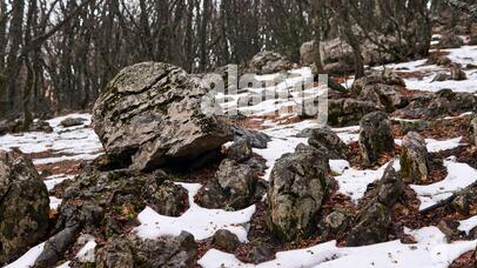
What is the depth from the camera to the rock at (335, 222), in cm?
483.2
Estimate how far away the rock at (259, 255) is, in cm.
453.9
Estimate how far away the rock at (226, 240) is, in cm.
476.2
